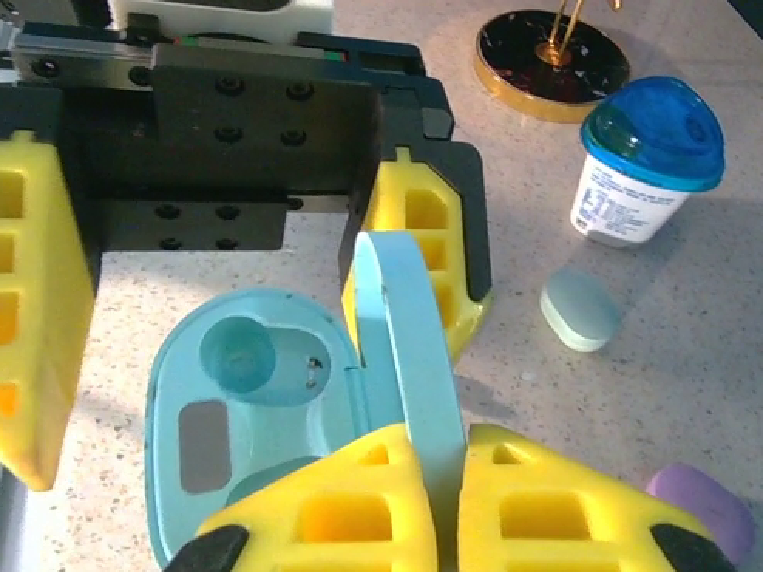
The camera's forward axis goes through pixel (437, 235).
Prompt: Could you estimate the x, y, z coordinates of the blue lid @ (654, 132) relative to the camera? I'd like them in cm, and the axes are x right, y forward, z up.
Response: (14.7, 41.1, 7.0)

